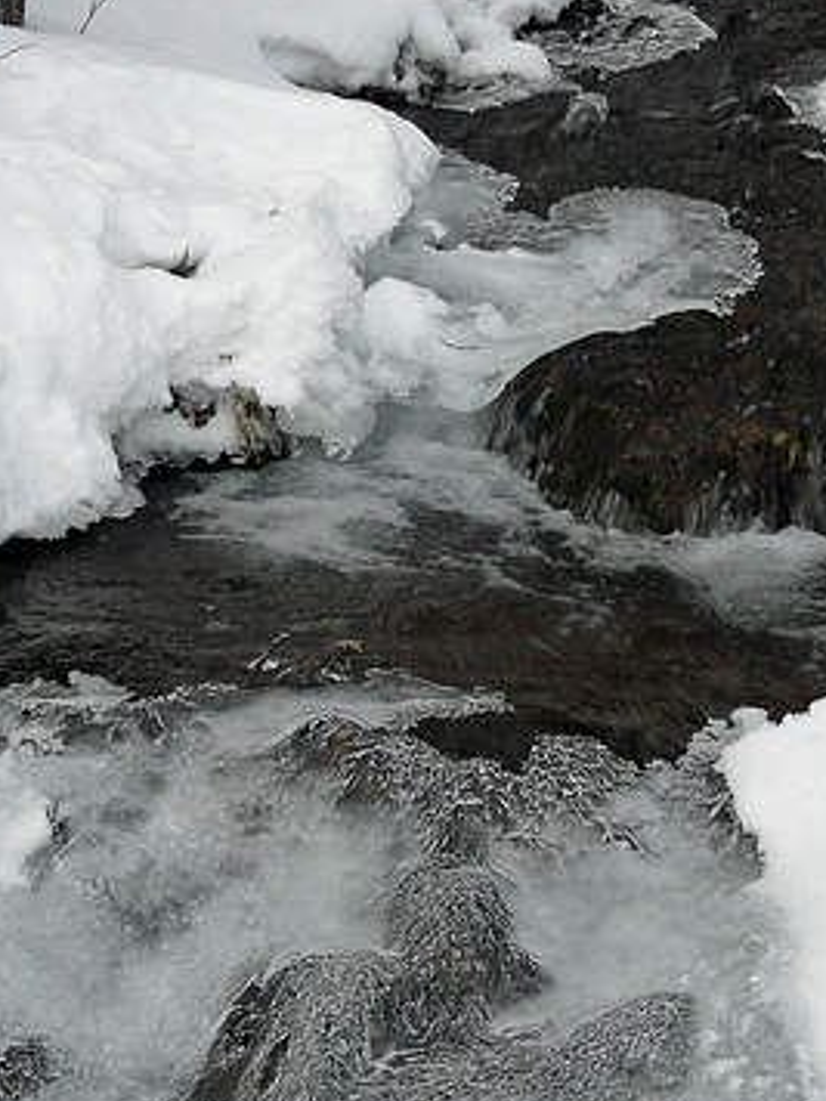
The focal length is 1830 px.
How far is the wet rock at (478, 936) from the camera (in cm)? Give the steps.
Opposite edges: (422, 867), (497, 1009)
Physical size ≈ 26.6 cm
Apparent size = √((497 − 422)² + (1009 − 867)²) = 161 px
Depth = focal length × physical size ÷ apparent size = 1830 × 26.6 ÷ 161 = 302.3 cm
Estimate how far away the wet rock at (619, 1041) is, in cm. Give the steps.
Opposite edges: (560, 1046), (693, 1046)
Physical size ≈ 20.6 cm
Apparent size = 693 − 560 = 133 px
Depth = focal length × physical size ÷ apparent size = 1830 × 20.6 ÷ 133 = 283.4 cm
